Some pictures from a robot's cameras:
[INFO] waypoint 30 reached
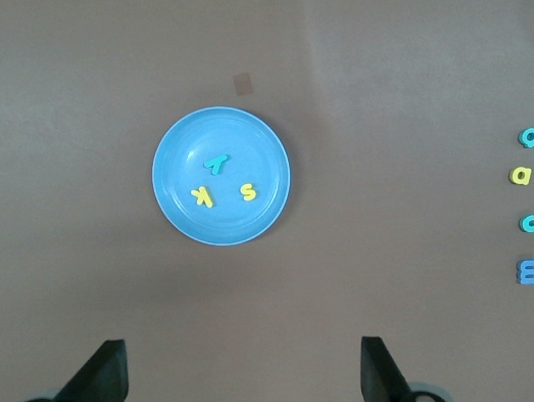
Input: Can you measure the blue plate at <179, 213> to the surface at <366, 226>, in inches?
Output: 11.0 inches.
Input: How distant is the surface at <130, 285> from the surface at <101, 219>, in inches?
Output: 4.4 inches.
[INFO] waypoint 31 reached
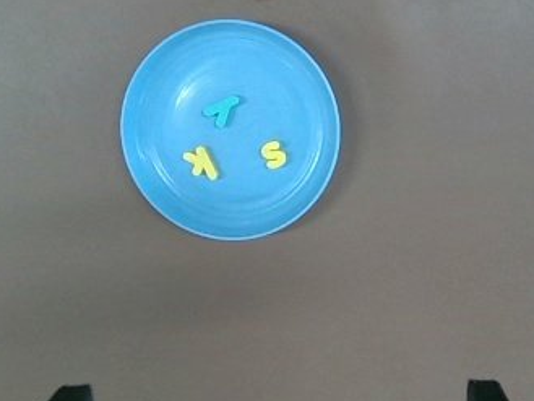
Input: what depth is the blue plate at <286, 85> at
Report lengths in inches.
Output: 22.3 inches.
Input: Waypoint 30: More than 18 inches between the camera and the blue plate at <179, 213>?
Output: Yes.
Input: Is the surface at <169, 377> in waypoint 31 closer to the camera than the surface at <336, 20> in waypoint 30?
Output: No.
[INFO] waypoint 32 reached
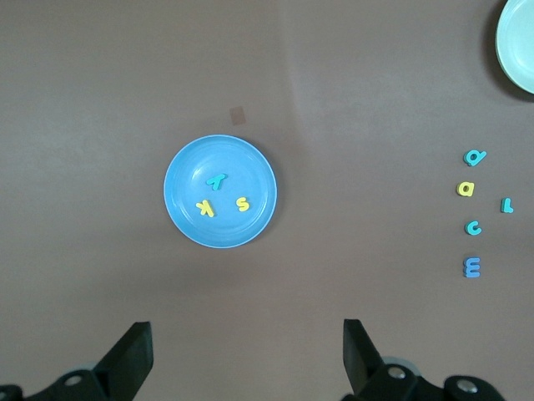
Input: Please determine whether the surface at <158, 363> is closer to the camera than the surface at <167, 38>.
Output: No.
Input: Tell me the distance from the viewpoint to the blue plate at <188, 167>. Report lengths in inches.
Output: 22.5 inches.
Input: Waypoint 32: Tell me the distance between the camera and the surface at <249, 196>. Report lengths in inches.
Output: 22.8 inches.
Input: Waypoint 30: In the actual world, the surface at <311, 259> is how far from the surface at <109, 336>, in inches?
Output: 13.7 inches.
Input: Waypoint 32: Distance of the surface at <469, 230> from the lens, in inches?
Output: 22.5 inches.
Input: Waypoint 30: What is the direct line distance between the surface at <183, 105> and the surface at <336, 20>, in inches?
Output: 9.8 inches.
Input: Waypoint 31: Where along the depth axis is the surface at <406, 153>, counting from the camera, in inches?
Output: 22.5 inches.
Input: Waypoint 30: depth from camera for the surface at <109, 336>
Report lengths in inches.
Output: 25.2 inches.
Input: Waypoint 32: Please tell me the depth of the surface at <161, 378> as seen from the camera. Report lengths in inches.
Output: 25.4 inches.
